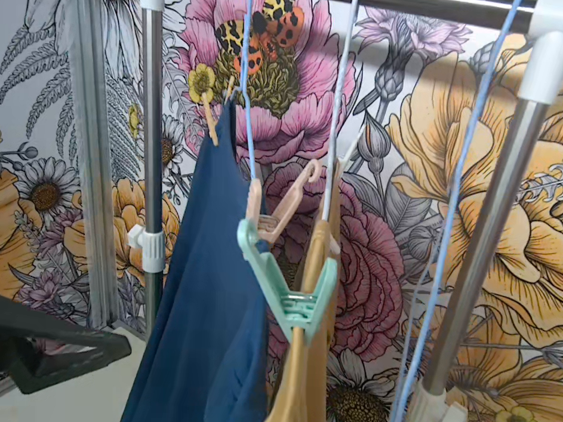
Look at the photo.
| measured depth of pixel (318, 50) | 545mm |
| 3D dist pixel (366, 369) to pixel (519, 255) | 297mm |
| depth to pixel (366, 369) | 630mm |
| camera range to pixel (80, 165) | 830mm |
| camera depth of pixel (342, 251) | 600mm |
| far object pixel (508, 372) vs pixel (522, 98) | pixel (508, 372) |
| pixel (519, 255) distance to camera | 460mm |
